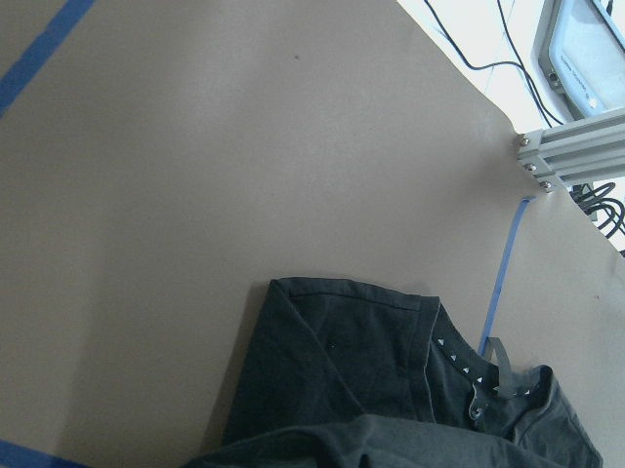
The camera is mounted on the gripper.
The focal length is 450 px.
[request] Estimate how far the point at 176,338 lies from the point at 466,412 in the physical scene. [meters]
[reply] The distance is about 0.259 m.
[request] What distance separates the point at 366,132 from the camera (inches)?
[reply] 13.9 in.
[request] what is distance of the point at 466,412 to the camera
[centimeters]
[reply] The point at 466,412 sits about 38.3 cm away.
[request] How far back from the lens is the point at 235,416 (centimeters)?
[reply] I'd estimate 26.8 cm.
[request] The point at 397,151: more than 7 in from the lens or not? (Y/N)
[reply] Y
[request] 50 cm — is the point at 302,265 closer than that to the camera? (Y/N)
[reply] Y
